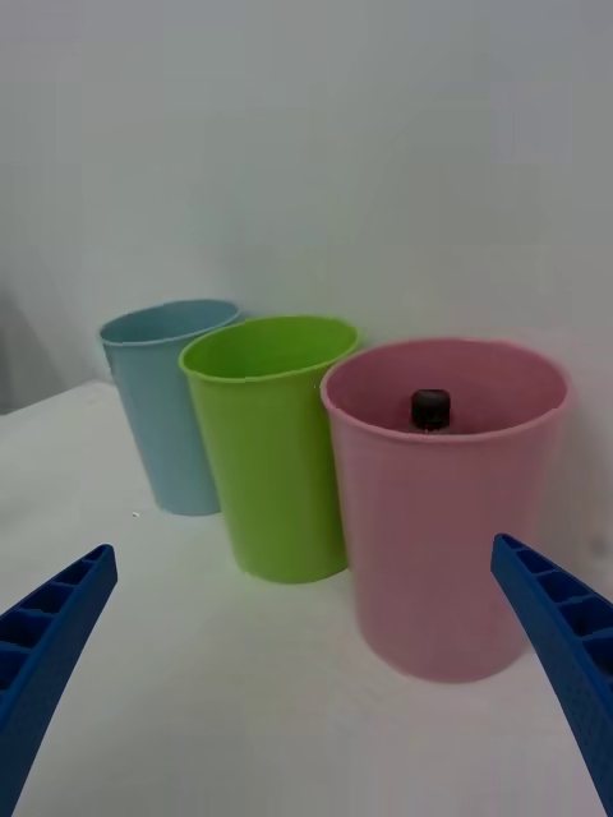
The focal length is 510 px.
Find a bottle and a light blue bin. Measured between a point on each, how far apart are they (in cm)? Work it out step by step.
Bottle: pixel (427, 410), depth ≈ 38.0 cm
Light blue bin: pixel (143, 355), depth ≈ 49.8 cm
Gap across the image ≈ 25.7 cm
Depth gap = 49.8 − 38.0 = 11.8 cm
Straight-line distance = √(gap across the image² + depth gap²) = √(25.7² + 11.8²) = 28.3 cm
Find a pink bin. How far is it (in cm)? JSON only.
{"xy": [420, 531], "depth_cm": 31.8}
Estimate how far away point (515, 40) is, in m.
0.324
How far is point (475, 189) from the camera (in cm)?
37.8
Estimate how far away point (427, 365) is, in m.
0.415
